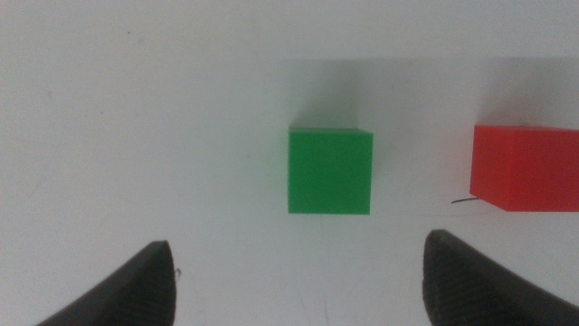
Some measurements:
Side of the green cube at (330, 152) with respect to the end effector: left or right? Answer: right
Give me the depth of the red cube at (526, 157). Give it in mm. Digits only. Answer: 234
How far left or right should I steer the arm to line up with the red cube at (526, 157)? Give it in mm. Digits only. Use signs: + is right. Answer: +131
